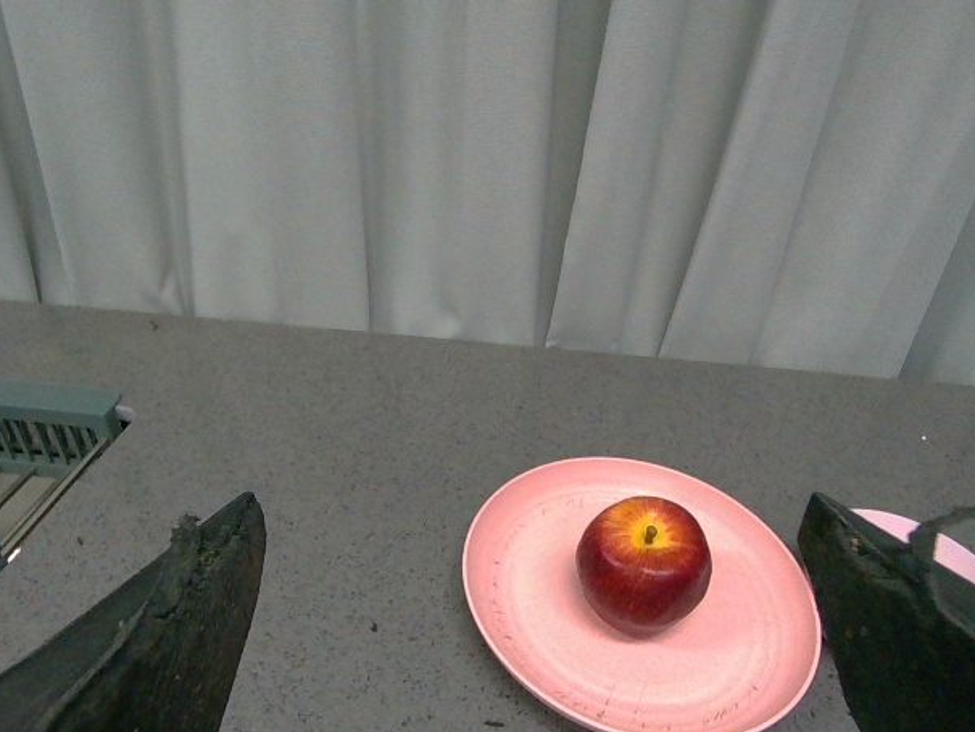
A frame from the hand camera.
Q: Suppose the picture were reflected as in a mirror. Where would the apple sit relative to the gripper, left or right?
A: left
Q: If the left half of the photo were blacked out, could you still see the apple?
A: yes
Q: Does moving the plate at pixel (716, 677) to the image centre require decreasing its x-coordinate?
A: yes
